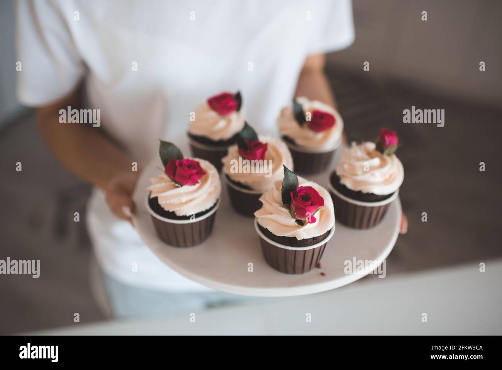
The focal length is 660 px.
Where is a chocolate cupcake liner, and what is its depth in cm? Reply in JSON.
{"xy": [291, 254], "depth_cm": 61.6}
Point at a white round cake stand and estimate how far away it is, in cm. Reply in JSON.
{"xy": [245, 251], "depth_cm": 65.2}
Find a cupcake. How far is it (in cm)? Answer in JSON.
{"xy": [184, 198], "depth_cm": 64.5}
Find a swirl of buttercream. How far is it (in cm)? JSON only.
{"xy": [284, 219], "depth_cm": 61.6}
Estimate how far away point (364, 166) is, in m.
0.669
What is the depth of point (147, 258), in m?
0.874
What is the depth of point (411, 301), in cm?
71.8
